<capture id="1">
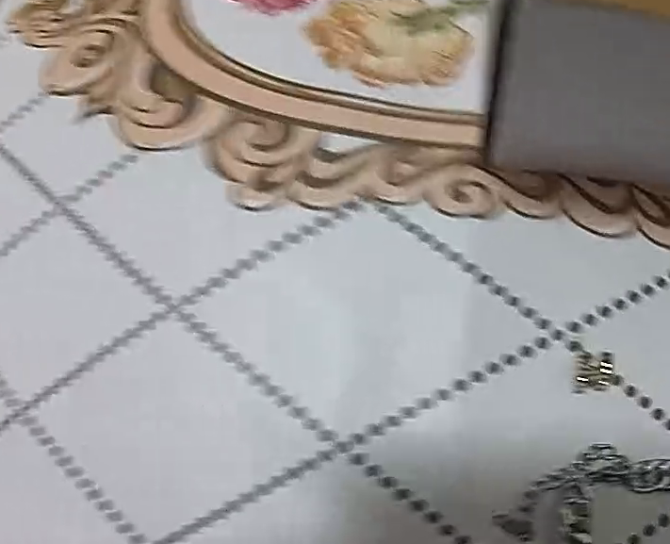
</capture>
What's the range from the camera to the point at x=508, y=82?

approximately 12.2 centimeters

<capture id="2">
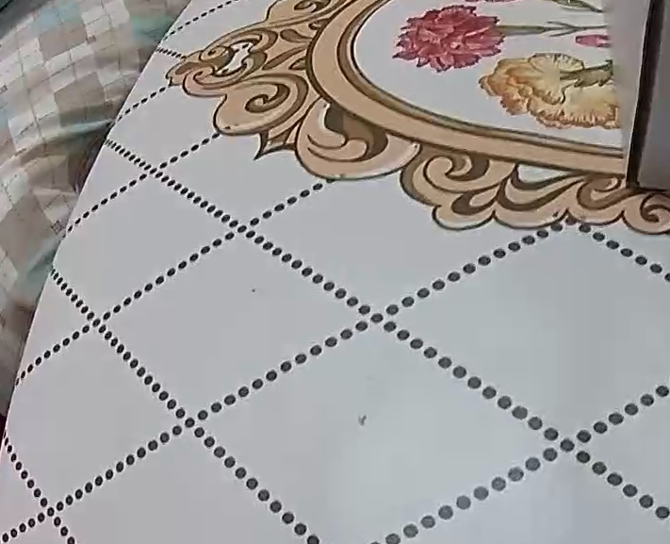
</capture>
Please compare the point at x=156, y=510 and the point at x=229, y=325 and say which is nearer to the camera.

the point at x=156, y=510

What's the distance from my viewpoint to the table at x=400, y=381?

approximately 14.9 centimeters

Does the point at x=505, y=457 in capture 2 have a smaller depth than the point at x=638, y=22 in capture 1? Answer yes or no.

no

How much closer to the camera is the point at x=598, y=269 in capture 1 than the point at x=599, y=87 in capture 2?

4.2 centimeters

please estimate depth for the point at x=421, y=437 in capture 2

approximately 13.9 centimeters

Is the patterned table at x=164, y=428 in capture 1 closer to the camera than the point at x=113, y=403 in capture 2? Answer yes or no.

yes

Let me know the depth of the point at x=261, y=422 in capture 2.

approximately 15.6 centimeters

